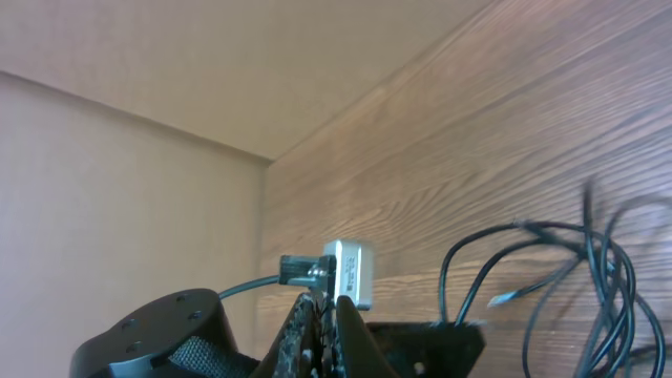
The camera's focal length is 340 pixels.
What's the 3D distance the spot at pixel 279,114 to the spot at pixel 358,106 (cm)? 19
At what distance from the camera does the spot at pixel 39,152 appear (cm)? 72
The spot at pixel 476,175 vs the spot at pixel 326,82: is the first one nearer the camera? yes
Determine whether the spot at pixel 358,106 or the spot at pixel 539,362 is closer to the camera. spot at pixel 539,362
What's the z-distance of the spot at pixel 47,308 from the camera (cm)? 66
